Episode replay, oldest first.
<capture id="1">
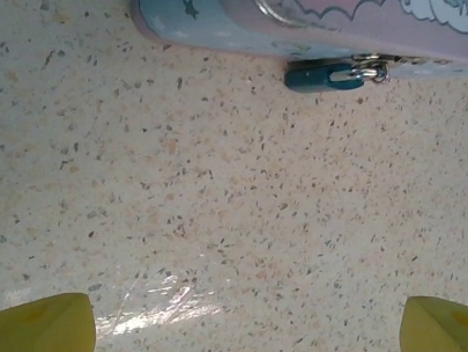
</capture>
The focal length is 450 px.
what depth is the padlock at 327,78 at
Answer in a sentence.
The padlock at 327,78 is at a depth of 18.2 cm.
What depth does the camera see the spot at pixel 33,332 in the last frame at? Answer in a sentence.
In camera coordinates, the spot at pixel 33,332 in the last frame has a depth of 7.4 cm.
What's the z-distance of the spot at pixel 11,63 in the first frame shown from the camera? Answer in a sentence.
As far as I can tell, the spot at pixel 11,63 in the first frame shown is 14.0 cm from the camera.
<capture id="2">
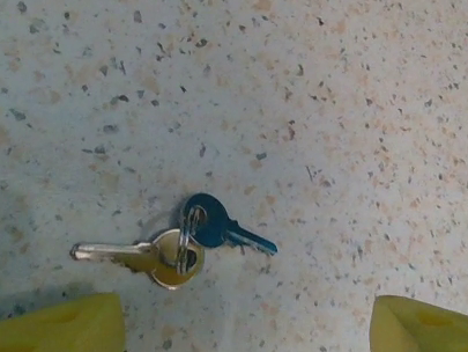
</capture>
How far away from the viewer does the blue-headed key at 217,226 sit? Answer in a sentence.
Measured from the camera, the blue-headed key at 217,226 is 11.4 cm away.
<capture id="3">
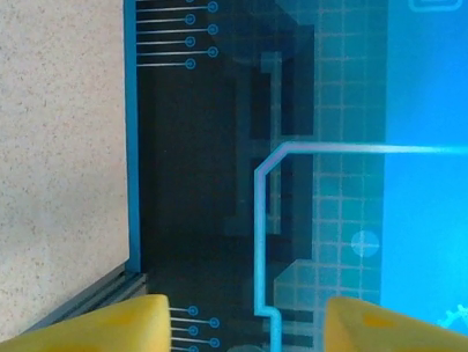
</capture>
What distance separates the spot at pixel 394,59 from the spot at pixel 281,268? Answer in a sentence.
Measured point to point, the spot at pixel 394,59 and the spot at pixel 281,268 are 38.0 cm apart.
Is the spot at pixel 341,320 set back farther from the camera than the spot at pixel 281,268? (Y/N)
N
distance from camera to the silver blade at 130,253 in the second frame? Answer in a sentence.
In camera coordinates, the silver blade at 130,253 in the second frame has a depth of 10.4 cm.
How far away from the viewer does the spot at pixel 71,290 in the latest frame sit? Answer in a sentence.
The depth of the spot at pixel 71,290 in the latest frame is 59.0 cm.
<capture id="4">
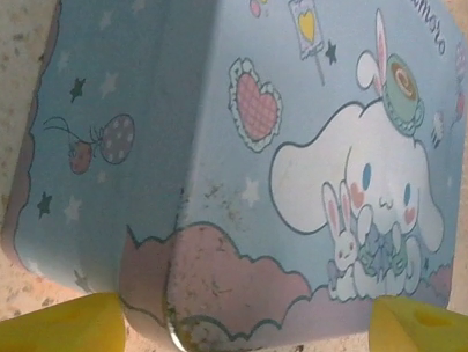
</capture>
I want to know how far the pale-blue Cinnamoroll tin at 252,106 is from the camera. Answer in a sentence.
In camera coordinates, the pale-blue Cinnamoroll tin at 252,106 has a depth of 9.3 cm.
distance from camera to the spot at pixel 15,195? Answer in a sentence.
The scene depth at the spot at pixel 15,195 is 12.6 cm.
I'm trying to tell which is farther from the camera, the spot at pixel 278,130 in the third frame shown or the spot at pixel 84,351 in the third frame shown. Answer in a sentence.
Between the spot at pixel 278,130 in the third frame shown and the spot at pixel 84,351 in the third frame shown, the more distant from the lens is the spot at pixel 278,130 in the third frame shown.
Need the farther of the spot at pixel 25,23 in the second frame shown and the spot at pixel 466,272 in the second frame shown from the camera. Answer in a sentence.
Of the spot at pixel 25,23 in the second frame shown and the spot at pixel 466,272 in the second frame shown, the one sitting further away is the spot at pixel 466,272 in the second frame shown.
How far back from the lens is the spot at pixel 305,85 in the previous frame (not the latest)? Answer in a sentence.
The depth of the spot at pixel 305,85 in the previous frame (not the latest) is 71.3 cm.
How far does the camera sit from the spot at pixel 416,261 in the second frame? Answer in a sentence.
The camera sees the spot at pixel 416,261 in the second frame at a depth of 15.4 cm.
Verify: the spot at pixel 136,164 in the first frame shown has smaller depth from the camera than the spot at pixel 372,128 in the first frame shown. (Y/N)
Y
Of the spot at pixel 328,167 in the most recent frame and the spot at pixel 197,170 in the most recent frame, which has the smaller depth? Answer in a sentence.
Of the two, the spot at pixel 328,167 in the most recent frame and the spot at pixel 197,170 in the most recent frame, the one nearest the camera is the spot at pixel 197,170 in the most recent frame.
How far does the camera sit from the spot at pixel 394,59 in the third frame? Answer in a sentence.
The camera is separated from the spot at pixel 394,59 in the third frame by 67.8 cm.
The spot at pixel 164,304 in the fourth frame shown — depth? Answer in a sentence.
The distance from the camera to the spot at pixel 164,304 in the fourth frame shown is 8.1 cm.
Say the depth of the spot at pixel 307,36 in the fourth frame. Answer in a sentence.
The spot at pixel 307,36 in the fourth frame appears at a camera distance of 10.6 cm.
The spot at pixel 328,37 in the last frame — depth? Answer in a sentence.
Along the camera's viewing axis, the spot at pixel 328,37 in the last frame is 11.3 cm out.
